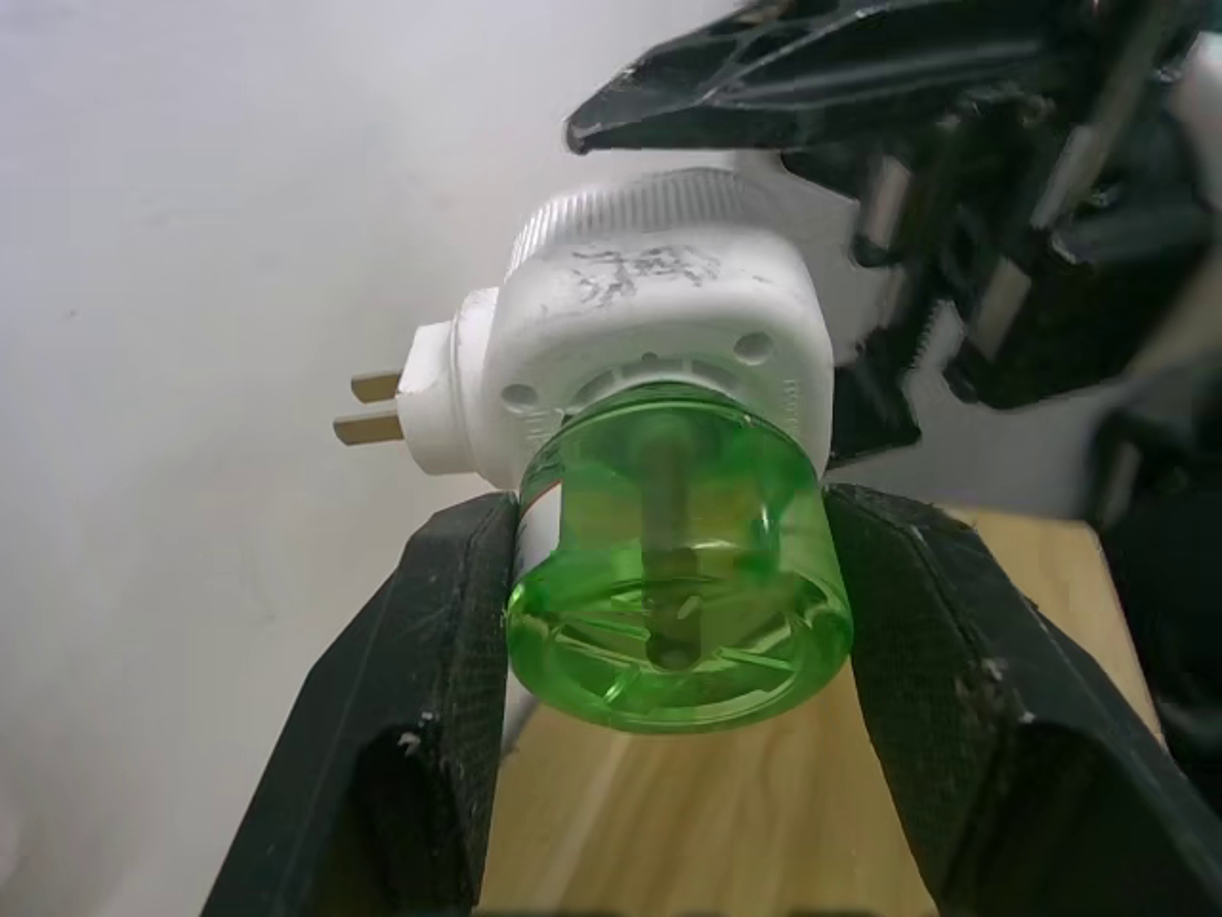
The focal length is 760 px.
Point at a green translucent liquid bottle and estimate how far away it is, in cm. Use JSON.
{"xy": [676, 602], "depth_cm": 7.9}
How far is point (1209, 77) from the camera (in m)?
0.097
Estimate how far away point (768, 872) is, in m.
0.292
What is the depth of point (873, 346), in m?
0.153
